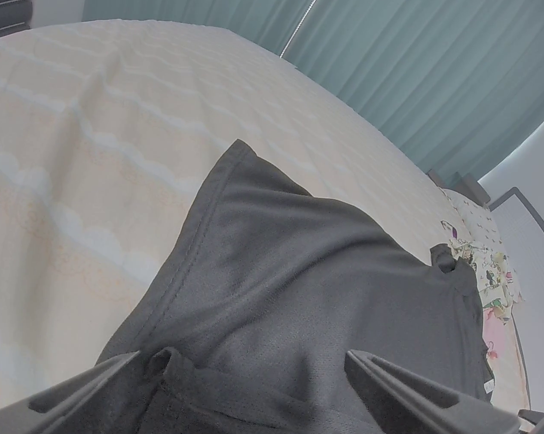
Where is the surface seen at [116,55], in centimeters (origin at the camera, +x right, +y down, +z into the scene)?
(-22.1, -25.5, 25.1)

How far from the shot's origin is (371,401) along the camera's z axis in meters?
0.064

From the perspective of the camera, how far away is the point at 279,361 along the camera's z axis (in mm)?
108

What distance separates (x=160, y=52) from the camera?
338 millimetres

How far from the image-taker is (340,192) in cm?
30.9

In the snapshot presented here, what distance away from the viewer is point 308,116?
0.471 m

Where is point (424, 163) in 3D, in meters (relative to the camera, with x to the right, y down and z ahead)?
(1.148, -0.424, 1.537)

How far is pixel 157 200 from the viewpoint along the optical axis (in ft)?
0.462

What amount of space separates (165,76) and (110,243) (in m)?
0.278

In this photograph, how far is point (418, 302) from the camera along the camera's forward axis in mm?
247

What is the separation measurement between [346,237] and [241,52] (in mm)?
712

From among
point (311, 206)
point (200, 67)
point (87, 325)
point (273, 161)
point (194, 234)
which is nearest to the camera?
point (87, 325)

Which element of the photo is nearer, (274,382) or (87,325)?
(87,325)

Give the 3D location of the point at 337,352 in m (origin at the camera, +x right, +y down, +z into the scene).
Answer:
(0.047, 0.090, 0.133)

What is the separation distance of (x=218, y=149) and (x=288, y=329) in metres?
0.174

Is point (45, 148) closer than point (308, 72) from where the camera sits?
Yes

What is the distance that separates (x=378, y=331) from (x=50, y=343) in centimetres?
22.7

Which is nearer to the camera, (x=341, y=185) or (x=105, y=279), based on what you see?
(x=105, y=279)

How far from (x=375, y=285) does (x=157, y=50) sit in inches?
20.10

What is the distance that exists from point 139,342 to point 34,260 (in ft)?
0.234

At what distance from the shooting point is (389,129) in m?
1.416

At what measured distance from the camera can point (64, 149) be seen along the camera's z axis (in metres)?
0.119

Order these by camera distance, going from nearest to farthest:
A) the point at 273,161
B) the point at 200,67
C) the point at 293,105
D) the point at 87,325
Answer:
1. the point at 87,325
2. the point at 273,161
3. the point at 200,67
4. the point at 293,105
